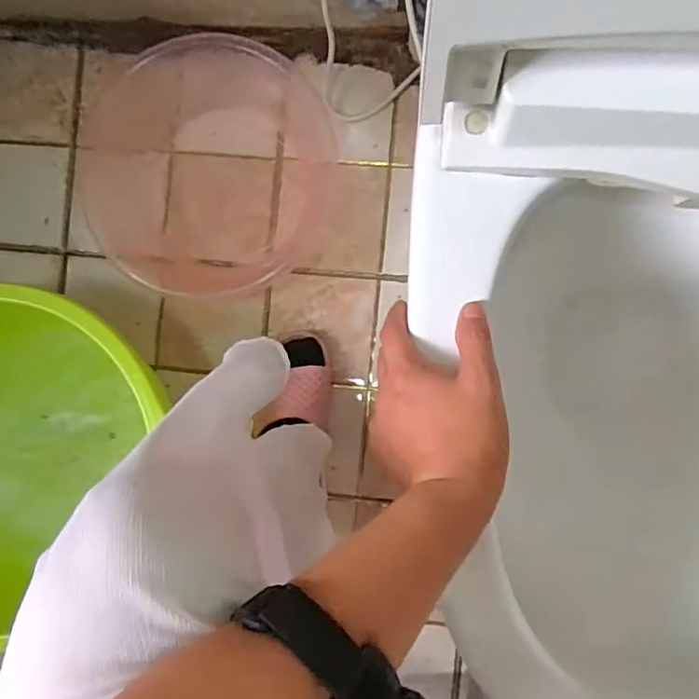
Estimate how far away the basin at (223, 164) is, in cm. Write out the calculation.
Opposite edges: (206, 32), (206, 296)
Real span ≈ 34.5 cm
Apparent span = 296 - 32 = 264 px
Focal length ≈ 580 px
Distance = focal length * real span / apparent span = 580 * 34.5 / 264 = 75.8 cm
